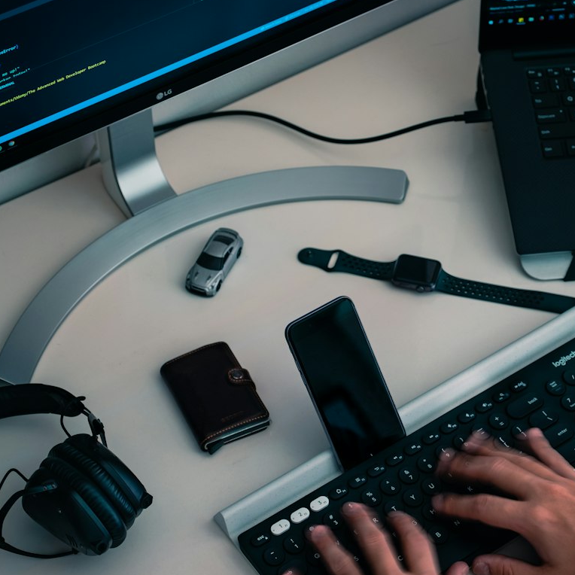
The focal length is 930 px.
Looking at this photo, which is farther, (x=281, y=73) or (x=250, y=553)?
(x=281, y=73)

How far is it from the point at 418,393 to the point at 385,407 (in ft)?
0.21

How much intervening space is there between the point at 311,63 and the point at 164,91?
35cm

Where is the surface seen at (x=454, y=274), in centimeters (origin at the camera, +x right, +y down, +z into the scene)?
(17, -1, 95)

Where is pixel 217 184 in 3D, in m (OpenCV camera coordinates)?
(-0.08, -0.11, 1.01)

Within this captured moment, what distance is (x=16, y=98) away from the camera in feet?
2.56

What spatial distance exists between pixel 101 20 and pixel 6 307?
1.01ft

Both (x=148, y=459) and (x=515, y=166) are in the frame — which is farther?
(x=515, y=166)

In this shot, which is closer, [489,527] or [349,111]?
[489,527]

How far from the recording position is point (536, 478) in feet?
2.48

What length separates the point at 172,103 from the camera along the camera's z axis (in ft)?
3.59

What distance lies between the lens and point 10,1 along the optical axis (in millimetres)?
724

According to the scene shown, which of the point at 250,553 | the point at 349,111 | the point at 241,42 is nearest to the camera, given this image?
the point at 250,553

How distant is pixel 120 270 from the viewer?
95 cm

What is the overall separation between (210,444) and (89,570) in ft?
0.47

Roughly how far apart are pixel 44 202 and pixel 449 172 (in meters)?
0.45

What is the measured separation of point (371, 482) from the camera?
0.78m

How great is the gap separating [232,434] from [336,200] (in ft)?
1.03

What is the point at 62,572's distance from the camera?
75cm

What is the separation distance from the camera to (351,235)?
0.99m

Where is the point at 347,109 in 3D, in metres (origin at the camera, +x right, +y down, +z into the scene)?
(0.07, -0.21, 1.11)

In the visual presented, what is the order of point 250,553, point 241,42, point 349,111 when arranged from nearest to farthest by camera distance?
point 250,553 → point 241,42 → point 349,111

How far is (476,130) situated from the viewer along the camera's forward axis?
1075mm
